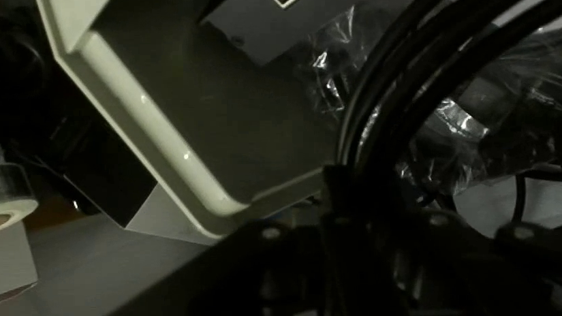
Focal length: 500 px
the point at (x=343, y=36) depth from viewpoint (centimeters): 24
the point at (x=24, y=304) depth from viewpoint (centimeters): 33
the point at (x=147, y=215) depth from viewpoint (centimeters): 33
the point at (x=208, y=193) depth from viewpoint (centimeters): 20
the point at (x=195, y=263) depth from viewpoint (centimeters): 11
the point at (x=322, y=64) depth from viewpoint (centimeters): 24
